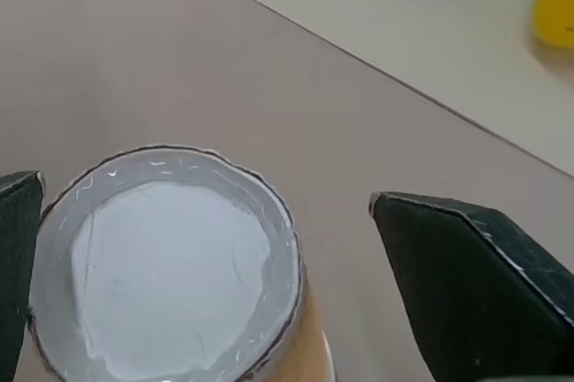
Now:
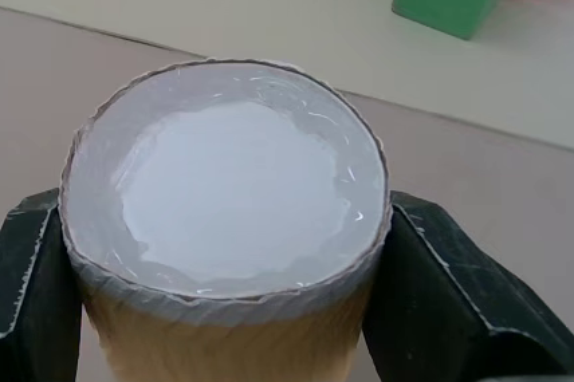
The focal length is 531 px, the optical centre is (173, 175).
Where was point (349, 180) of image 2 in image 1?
moved
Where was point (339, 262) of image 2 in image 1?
moved
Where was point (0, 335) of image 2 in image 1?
on the gripper
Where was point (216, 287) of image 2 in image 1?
moved
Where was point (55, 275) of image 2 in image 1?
on the gripper
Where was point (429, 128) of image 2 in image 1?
out of view
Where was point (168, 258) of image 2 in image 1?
moved
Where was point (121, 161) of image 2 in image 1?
moved
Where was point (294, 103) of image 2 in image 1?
moved
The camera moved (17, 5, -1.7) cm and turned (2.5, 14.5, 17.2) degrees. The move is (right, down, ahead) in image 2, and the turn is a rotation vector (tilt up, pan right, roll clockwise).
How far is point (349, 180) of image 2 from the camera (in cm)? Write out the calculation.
Same point in image 1: it moved, so can't triangulate
Depth by eye ≈ 8.2 cm
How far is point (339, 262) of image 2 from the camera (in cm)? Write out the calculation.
Same point in image 1: it moved, so can't triangulate
Depth by eye ≈ 7.1 cm
